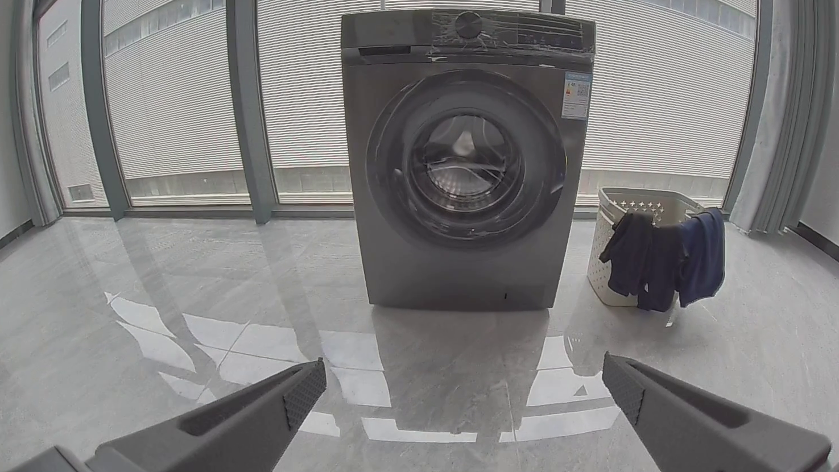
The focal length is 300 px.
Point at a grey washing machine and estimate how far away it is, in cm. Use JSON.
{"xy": [463, 105], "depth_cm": 65.7}
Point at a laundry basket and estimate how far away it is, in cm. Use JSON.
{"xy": [668, 208], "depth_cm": 100.7}
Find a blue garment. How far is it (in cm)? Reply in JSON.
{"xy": [702, 232], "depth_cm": 74.7}
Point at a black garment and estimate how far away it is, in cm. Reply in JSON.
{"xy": [626, 251], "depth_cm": 77.1}
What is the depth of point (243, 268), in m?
1.079
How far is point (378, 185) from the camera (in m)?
0.710
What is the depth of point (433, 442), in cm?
53.6
